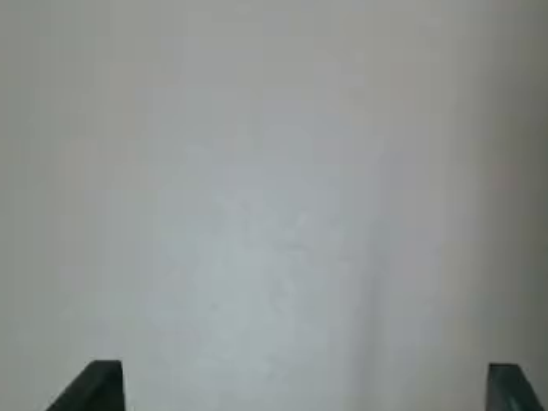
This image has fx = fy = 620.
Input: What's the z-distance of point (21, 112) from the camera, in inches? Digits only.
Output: 27.2
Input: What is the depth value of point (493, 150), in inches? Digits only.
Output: 24.0
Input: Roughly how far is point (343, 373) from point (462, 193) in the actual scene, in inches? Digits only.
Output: 9.0
